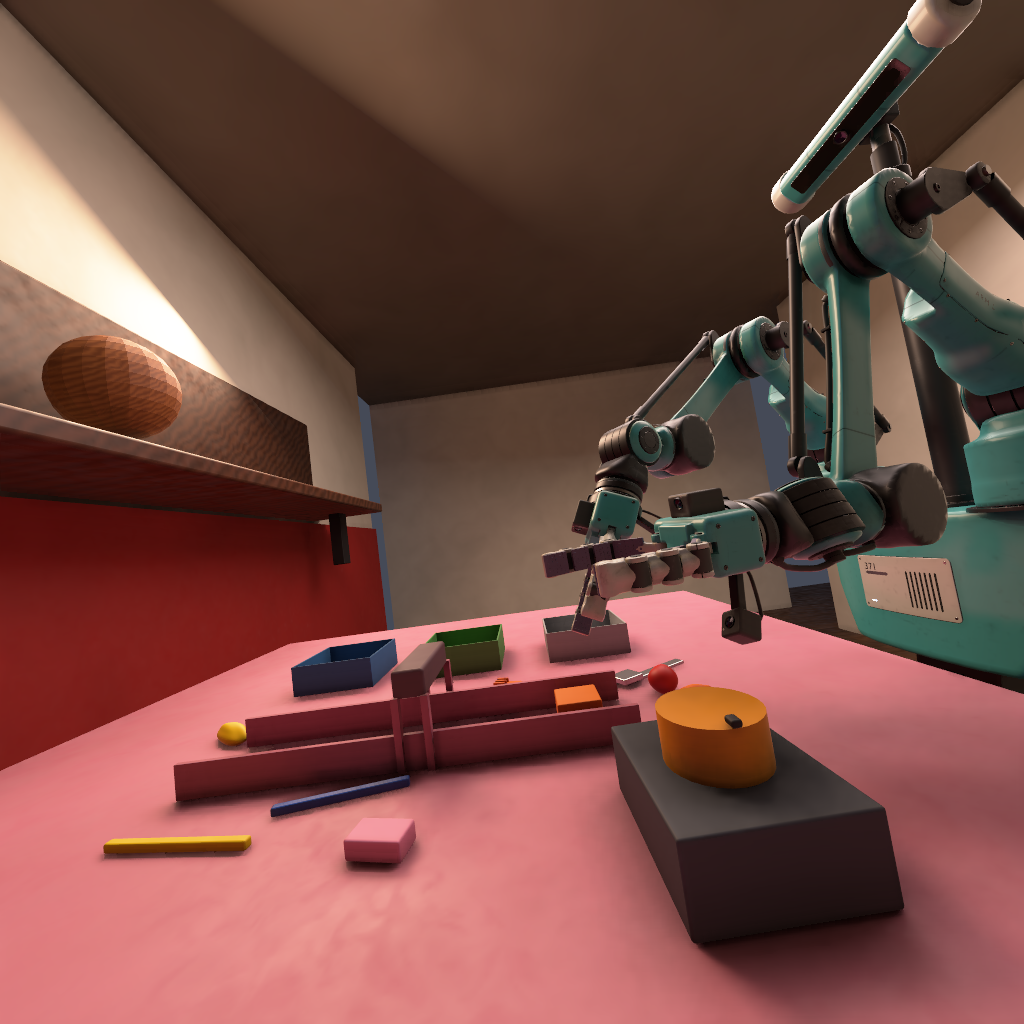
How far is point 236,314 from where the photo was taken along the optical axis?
1914mm

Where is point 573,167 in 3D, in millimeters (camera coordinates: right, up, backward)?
(273, 1530, -1811)

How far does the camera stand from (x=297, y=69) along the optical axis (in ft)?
4.336

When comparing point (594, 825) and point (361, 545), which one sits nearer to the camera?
point (594, 825)

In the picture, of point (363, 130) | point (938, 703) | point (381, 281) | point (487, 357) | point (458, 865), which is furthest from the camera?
point (487, 357)

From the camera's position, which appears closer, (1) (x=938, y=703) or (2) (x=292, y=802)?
(2) (x=292, y=802)

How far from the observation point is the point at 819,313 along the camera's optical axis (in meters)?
2.902

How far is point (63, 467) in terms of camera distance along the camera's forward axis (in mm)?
844

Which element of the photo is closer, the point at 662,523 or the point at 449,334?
the point at 662,523

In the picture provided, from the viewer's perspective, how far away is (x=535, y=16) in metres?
1.270

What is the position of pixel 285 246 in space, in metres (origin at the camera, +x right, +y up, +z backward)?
(-1.127, 1.321, -2.029)

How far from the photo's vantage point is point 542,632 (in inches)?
36.30

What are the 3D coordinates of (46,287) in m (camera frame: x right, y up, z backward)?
(-1.251, 0.603, -1.096)

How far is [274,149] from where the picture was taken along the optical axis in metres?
1.560

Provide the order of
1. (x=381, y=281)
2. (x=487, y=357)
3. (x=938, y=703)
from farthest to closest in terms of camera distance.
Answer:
(x=487, y=357) → (x=381, y=281) → (x=938, y=703)

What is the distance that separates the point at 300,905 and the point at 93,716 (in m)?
1.258

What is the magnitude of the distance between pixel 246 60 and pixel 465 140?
737 millimetres

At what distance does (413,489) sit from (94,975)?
4032 mm

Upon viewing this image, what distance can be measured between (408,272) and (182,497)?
1.753 metres

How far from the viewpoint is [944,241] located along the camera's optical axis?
2.057 meters

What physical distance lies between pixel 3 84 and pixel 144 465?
115.4cm

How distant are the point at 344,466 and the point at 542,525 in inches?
77.58

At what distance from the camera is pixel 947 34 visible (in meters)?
0.621
